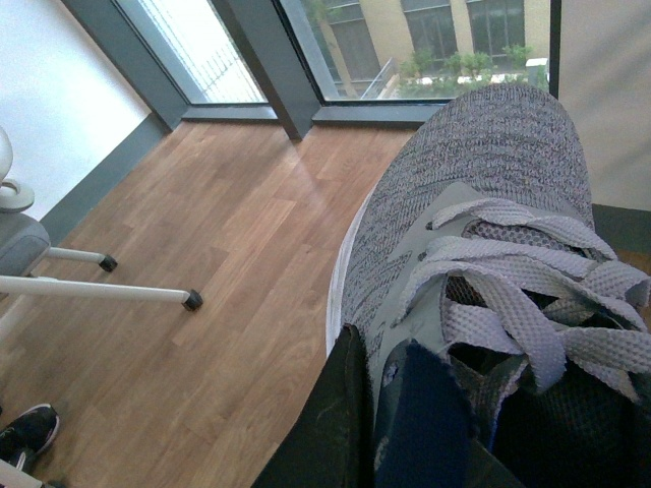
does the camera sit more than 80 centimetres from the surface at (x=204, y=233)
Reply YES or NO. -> YES
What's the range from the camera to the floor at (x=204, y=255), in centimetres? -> Looks like 117.0 centimetres.
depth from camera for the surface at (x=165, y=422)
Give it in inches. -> Roughly 33.8 inches.
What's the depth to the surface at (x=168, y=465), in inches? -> 31.2 inches from the camera.
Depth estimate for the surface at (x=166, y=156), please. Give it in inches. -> 68.5 inches.
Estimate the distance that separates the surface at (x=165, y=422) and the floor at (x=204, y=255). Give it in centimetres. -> Just about 46.9 centimetres.
